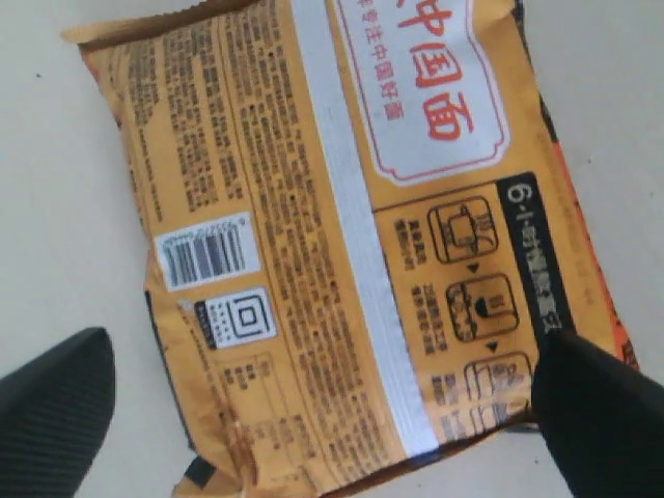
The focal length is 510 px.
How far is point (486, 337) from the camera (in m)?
0.133
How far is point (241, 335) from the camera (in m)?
0.143
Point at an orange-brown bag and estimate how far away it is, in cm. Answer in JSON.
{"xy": [343, 239], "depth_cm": 13.4}
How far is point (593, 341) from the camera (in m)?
0.135
